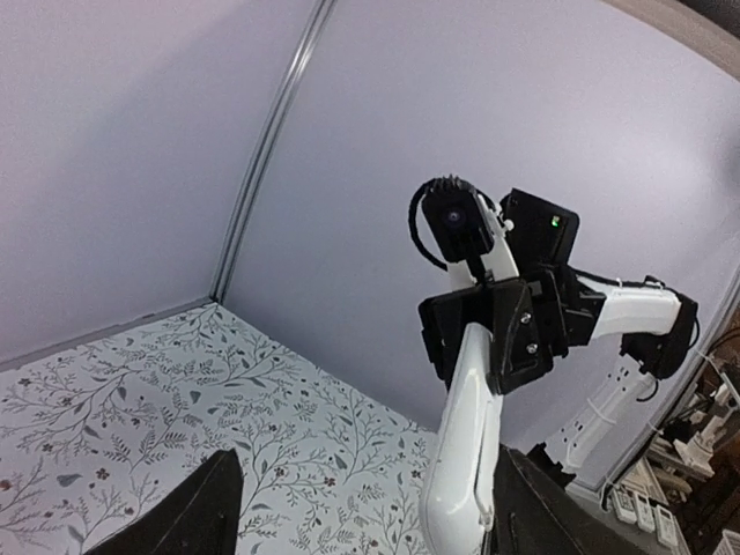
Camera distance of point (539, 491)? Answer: 6.9 centimetres
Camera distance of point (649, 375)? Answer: 43.8 centimetres
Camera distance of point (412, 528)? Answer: 48.2 centimetres
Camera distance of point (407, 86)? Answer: 72.8 centimetres
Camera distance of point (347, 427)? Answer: 65.8 centimetres
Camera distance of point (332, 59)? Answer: 77.0 centimetres
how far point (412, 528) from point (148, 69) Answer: 77.6 centimetres
